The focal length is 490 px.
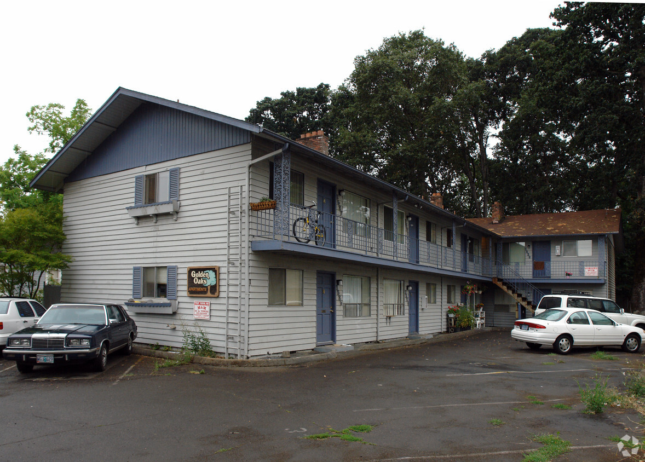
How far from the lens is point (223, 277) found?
13.1 m

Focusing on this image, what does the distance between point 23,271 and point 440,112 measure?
26932mm

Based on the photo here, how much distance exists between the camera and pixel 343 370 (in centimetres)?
1214

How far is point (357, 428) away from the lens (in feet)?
22.7

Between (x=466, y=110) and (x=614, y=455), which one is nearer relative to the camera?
(x=614, y=455)

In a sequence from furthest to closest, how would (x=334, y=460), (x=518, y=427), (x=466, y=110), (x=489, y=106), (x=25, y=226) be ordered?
(x=489, y=106), (x=466, y=110), (x=25, y=226), (x=518, y=427), (x=334, y=460)

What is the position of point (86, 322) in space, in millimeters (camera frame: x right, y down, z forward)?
(-5590, 2175, 11578)

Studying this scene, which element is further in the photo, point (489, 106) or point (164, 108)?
point (489, 106)

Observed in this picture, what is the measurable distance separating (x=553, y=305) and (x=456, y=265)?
6131 mm

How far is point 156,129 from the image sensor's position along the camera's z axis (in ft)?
50.8

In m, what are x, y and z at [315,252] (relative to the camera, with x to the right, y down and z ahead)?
(-0.20, 0.57, 13.27)

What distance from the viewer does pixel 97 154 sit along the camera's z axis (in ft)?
56.6

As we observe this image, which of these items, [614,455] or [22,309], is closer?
[614,455]

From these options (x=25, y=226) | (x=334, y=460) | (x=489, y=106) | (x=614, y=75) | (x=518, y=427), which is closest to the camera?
(x=334, y=460)

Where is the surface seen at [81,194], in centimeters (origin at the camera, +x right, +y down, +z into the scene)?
(-868, -131, 1758)

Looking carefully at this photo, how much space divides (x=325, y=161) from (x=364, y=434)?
911cm

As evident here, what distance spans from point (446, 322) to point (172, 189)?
16.1 meters

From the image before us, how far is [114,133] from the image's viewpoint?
16828 mm

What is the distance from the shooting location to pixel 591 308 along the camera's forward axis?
19266 mm

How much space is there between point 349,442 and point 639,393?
18.6ft

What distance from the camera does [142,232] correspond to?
1543 centimetres

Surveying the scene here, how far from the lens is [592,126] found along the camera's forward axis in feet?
91.6

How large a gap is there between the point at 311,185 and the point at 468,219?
31.8 m
